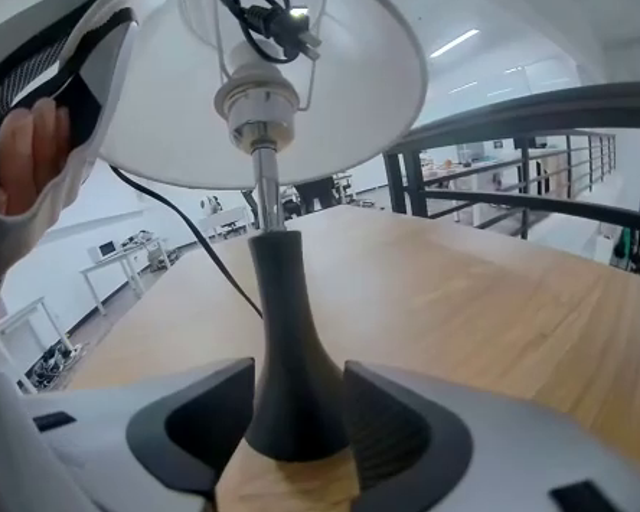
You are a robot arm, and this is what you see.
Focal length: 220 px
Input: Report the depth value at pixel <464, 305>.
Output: 22.2 centimeters
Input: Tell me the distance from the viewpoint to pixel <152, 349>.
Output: 26.1 centimeters
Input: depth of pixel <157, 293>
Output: 47.5 centimeters
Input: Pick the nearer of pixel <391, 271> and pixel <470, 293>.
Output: pixel <470, 293>
